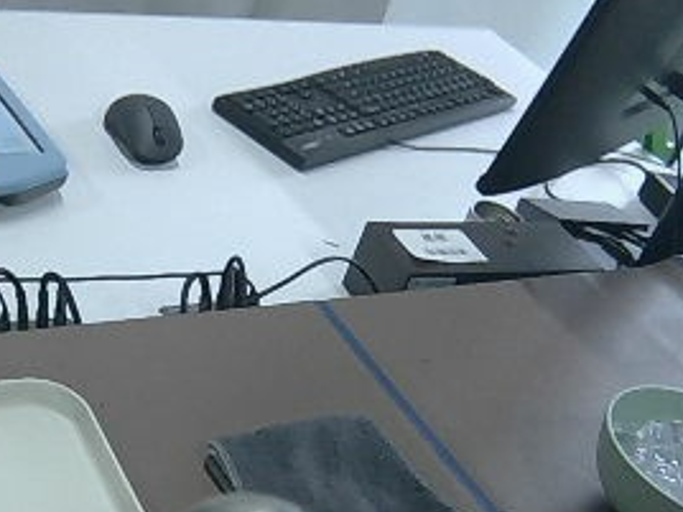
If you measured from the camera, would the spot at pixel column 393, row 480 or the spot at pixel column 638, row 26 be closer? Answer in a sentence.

Of the spot at pixel column 393, row 480 and the spot at pixel column 638, row 26, the lower depth value goes to the spot at pixel column 393, row 480.

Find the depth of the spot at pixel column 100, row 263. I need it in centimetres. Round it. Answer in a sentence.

The photo places the spot at pixel column 100, row 263 at a depth of 103 centimetres.

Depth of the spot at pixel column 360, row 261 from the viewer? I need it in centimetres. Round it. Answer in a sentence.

From where the picture was taken, the spot at pixel column 360, row 261 is about 110 centimetres away.

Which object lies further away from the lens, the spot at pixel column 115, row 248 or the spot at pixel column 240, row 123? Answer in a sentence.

Seen from the camera, of the spot at pixel column 115, row 248 and the spot at pixel column 240, row 123 the further one is the spot at pixel column 240, row 123.

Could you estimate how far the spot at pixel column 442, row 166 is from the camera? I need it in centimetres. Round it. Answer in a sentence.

The z-distance from the camera to the spot at pixel column 442, row 166 is 142 centimetres.

